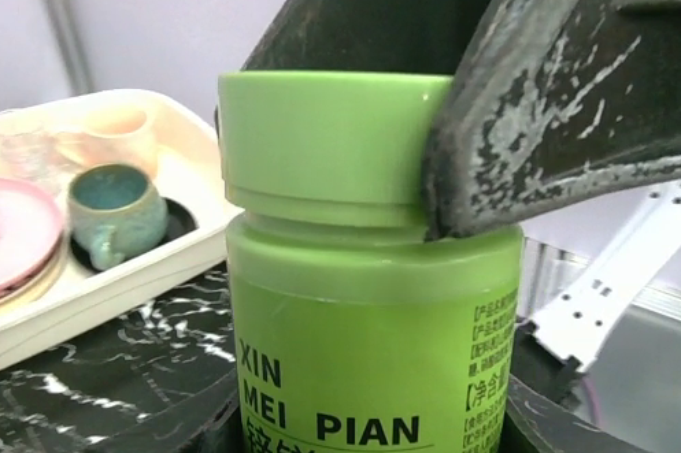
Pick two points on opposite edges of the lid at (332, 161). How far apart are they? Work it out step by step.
Actual size ≈ 1.8 cm
Edge pixels: (330, 223), (335, 72)
Size in the image = sqrt((335 - 330)^2 + (223 - 72)^2) = 151 px
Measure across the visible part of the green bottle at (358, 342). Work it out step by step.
Actual size ≈ 4.4 cm
Edge pixels: (238, 349), (512, 334)
Size in the image = sqrt((512 - 238)^2 + (349 - 334)^2) = 274 px
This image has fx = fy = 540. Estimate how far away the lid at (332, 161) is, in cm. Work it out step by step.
Distance from the camera = focal length * actual size / size in the image = 540 * 1.8 / 151 = 6.4 cm
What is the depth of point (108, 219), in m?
0.580
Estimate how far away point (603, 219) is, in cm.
73.4
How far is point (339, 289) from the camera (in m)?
0.071
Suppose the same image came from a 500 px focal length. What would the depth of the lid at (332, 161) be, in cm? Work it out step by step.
Distance from the camera = focal length * actual size / size in the image = 500 * 1.8 / 151 = 6.0 cm
